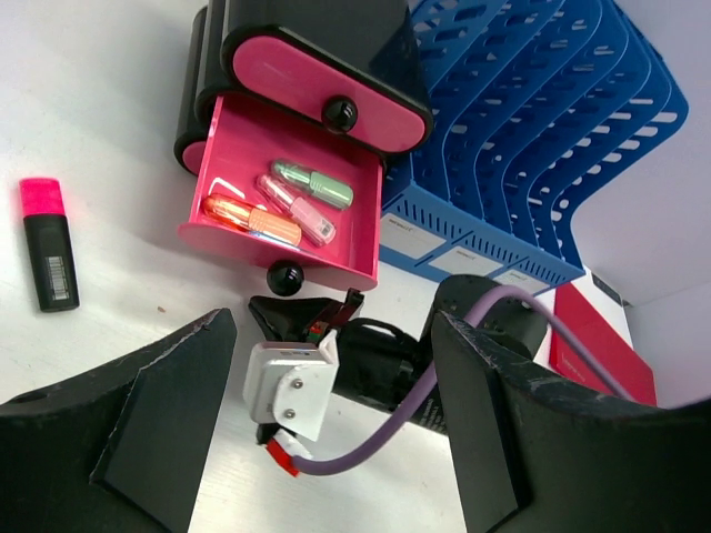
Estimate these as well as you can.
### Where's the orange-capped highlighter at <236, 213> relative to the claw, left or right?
For the orange-capped highlighter at <236, 213>, it's left.

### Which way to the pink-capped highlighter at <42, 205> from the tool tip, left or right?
Left!

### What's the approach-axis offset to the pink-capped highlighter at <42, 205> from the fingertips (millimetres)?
About 159 mm.

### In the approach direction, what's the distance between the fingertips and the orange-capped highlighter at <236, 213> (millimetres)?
Around 179 mm forward.

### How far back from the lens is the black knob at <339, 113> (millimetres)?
The camera is 347 mm from the black knob at <339, 113>.

